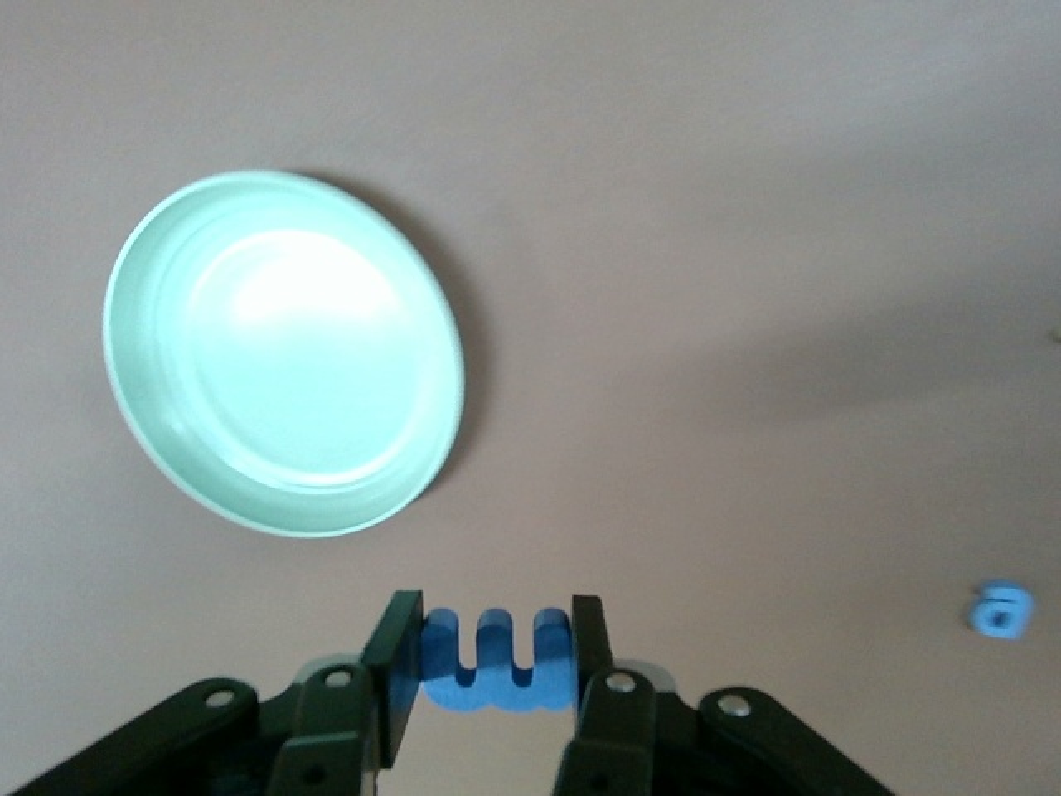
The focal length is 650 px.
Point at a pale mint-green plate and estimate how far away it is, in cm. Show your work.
Location: (282, 347)
Edges: (147, 217), (421, 492)
Size in the image = sqrt((421 - 147)**2 + (492 - 217)**2) = 388 px
Actual size ~ 19.9 cm
Distance from the camera = focal length * actual size / size in the image = 650 * 19.9 / 388 = 33.3 cm
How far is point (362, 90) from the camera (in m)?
0.32
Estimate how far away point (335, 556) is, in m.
0.41
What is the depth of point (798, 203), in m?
0.31
